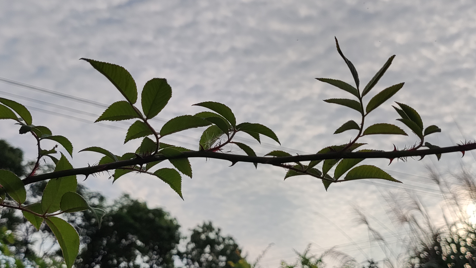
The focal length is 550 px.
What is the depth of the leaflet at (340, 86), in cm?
42.0
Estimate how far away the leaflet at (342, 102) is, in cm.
42.0
